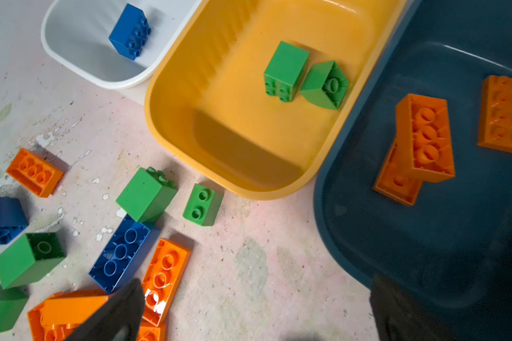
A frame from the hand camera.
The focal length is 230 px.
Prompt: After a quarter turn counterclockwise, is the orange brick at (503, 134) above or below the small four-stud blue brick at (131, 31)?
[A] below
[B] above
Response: B

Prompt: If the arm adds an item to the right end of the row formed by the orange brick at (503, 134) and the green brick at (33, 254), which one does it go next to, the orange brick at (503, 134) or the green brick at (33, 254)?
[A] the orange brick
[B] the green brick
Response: A

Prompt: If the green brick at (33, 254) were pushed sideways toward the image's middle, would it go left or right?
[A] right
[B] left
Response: A

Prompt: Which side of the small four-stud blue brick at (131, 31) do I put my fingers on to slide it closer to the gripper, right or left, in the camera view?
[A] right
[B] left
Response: B

